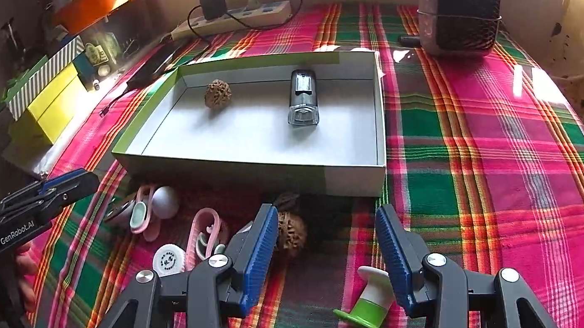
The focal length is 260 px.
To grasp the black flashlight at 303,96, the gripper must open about 2.3 centimeters.
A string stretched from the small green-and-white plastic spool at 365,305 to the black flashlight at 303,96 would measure 17.2 centimeters.
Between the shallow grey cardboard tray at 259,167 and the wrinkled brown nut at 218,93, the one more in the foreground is the shallow grey cardboard tray.
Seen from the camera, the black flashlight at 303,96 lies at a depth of 22.4 centimeters.
